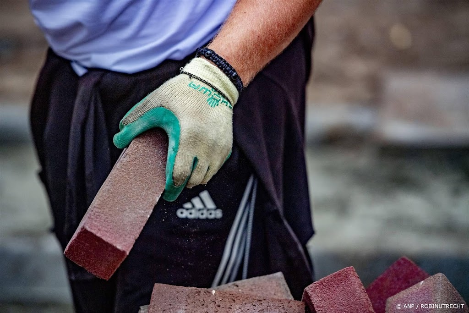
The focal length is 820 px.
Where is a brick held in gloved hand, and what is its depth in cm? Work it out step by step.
Position in the image: (122, 206)
Endpoints: (86, 270), (162, 130)
Size in the image = sqrt((162 - 86)**2 + (270 - 130)**2) = 159 px
True size ~ 18.2 cm
Depth = focal length * true size / size in the image = 820 * 18.2 / 159 = 93.9 cm
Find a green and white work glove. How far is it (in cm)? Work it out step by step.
Position in the image: (187, 123)
Endpoints: (166, 200), (205, 60)
Size in the image = sqrt((205 - 166)**2 + (200 - 60)**2) = 145 px
True size ~ 17.1 cm
Depth = focal length * true size / size in the image = 820 * 17.1 / 145 = 96.7 cm
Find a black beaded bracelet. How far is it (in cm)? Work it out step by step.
Position in the image: (221, 66)
Endpoints: (197, 47), (243, 85)
Size in the image = sqrt((243 - 197)**2 + (85 - 47)**2) = 60 px
True size ~ 7.4 cm
Depth = focal length * true size / size in the image = 820 * 7.4 / 60 = 101.1 cm
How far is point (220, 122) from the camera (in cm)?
97.9
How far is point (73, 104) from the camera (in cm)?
116.6
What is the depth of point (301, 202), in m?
1.219
